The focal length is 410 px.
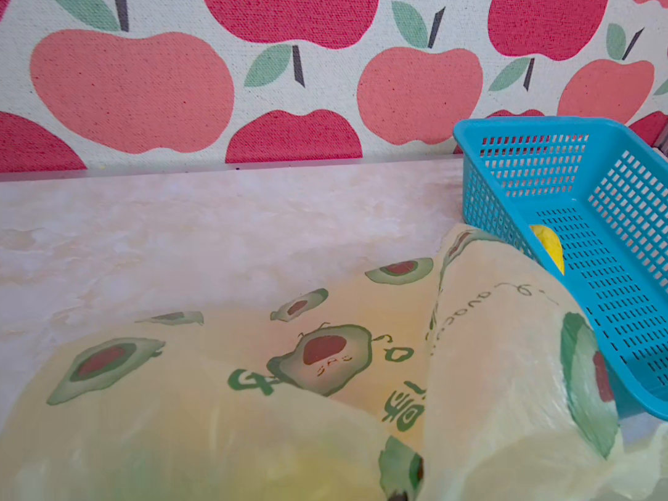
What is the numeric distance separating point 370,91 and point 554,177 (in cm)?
26.9

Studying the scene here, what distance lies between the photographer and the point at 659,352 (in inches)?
15.04

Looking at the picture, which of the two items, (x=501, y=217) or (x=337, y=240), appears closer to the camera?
(x=501, y=217)

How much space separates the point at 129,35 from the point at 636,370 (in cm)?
60.1

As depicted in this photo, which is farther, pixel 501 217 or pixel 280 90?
pixel 280 90

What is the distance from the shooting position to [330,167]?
560mm

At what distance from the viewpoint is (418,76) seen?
21.92 inches

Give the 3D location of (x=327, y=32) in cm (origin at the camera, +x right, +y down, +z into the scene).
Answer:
(-0.2, -23.3, 50.3)

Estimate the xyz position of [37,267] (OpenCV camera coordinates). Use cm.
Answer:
(-25.8, 1.6, 42.5)

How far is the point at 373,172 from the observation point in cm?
56.1

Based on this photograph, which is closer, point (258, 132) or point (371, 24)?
point (371, 24)

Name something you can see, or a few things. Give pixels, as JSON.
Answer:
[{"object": "teal mesh basket", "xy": [529, 125]}]

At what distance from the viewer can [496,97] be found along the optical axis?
59.9 cm

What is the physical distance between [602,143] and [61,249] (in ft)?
2.034

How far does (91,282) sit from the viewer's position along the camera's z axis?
41.6 centimetres

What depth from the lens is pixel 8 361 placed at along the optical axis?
0.361 meters

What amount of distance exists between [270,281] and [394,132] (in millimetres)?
297

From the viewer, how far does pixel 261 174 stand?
53.9 centimetres
